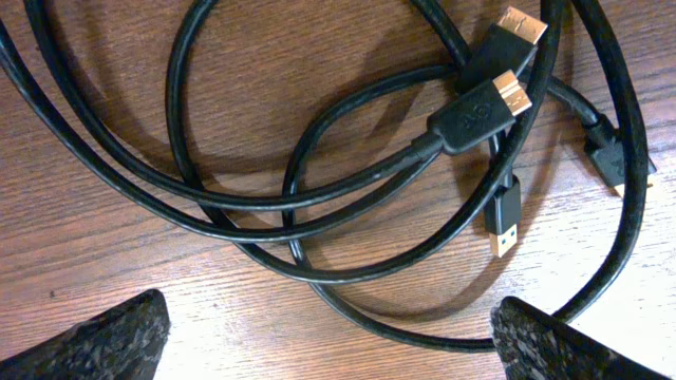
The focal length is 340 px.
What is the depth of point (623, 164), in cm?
12.3
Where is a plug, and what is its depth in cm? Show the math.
Location: (505, 52)
Edge pixels: (481, 44), (521, 70)
Apparent size = sqrt((521 - 481)**2 + (70 - 44)**2) = 48 px
True size ~ 1.4 cm
Distance from the camera = focal length * true size / apparent size = 340 * 1.4 / 48 = 9.9 cm
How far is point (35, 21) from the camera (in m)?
0.118
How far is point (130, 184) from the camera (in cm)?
12.8
